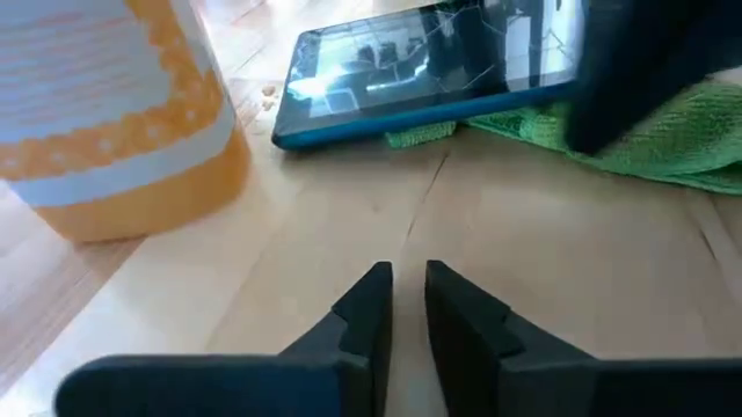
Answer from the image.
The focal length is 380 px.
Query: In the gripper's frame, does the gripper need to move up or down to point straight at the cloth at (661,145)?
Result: up
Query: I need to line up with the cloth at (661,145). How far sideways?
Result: 9.1 cm to the right
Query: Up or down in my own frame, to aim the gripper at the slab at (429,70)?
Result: up
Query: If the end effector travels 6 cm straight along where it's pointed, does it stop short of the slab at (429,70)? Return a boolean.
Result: true
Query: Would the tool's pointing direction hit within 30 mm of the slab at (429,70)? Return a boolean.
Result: false
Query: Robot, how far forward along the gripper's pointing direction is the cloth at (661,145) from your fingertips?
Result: 3.5 cm
